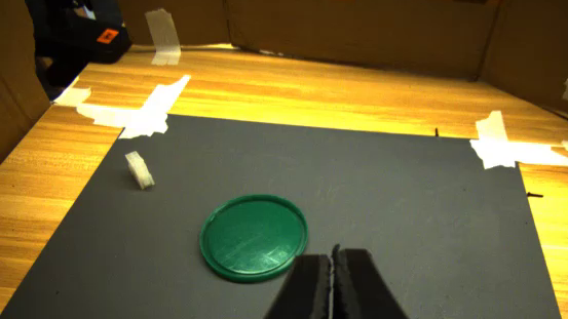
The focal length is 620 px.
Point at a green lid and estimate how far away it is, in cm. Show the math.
Location: (253, 238)
Opposite edges: (199, 238), (307, 238)
Size in pixels = 307 - 199 = 108 px
Real size ≈ 7.3 cm
Depth = focal length * real size / size in pixels = 620 * 7.3 / 108 = 41.9 cm
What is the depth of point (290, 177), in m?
0.48
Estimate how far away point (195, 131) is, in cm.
52.7
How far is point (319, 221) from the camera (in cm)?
44.9
